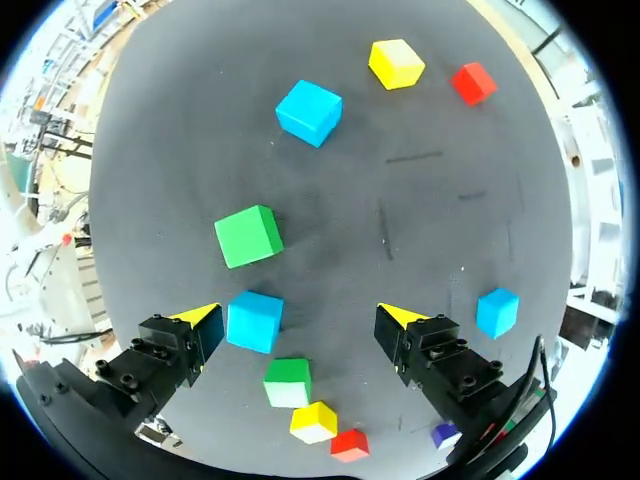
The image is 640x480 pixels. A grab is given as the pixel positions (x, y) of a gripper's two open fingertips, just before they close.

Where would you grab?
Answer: [[260, 376], [324, 376]]

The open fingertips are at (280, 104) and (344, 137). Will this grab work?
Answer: Yes

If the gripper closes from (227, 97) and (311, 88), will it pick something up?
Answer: No

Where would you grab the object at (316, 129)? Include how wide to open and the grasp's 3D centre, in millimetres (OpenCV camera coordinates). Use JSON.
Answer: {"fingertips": [[270, 103], [355, 141]], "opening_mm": 68, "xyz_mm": [4, -78, 131]}

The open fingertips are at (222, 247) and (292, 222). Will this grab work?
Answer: Yes

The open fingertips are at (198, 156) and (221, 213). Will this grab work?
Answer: No

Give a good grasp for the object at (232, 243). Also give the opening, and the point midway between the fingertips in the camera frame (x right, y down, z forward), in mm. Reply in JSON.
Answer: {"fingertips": [[239, 202], [275, 268]], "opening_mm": 51, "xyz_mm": [-33, 2, 138]}

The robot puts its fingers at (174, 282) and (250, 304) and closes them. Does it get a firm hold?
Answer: No

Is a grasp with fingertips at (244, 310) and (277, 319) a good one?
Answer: No

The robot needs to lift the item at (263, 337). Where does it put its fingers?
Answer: [[227, 305], [297, 323]]

